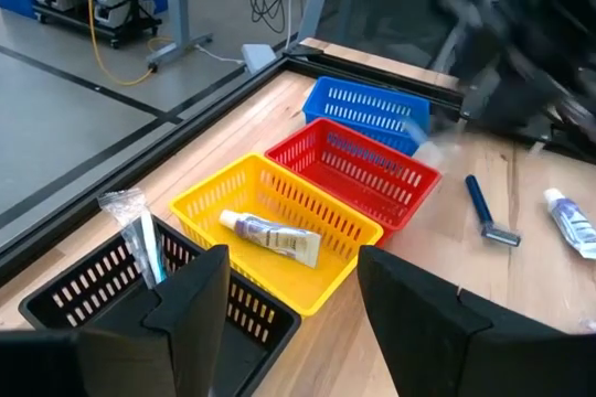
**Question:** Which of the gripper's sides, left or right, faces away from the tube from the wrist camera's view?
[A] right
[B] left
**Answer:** B

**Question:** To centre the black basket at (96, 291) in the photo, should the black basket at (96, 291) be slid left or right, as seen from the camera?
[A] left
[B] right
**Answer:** B

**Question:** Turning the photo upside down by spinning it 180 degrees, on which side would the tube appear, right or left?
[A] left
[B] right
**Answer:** A

